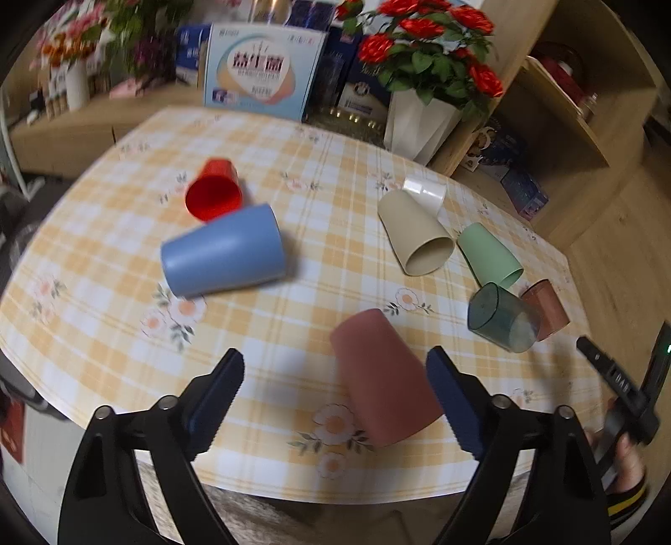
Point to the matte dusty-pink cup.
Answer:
[384,377]

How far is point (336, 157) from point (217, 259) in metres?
0.326

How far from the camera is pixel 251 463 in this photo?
0.529 feet

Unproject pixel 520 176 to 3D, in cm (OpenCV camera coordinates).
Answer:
(63.2, -34.6, 65.4)

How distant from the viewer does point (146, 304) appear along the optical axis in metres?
0.202

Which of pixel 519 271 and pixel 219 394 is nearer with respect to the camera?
pixel 219 394

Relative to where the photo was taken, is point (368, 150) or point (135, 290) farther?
point (368, 150)

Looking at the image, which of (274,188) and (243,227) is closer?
(243,227)

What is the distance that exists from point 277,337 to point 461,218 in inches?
16.07

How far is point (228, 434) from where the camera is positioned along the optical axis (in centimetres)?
16.9

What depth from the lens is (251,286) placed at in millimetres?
248

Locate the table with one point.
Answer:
(105, 336)

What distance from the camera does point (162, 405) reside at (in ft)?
0.207

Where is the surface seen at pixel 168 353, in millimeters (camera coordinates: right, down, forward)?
(-146, 66, 187)

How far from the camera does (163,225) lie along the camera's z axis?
0.253 m

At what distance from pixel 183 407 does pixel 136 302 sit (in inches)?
7.77

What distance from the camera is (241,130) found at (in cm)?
40.6

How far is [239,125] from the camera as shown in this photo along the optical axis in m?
0.414

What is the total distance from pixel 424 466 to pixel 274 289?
23.6 cm
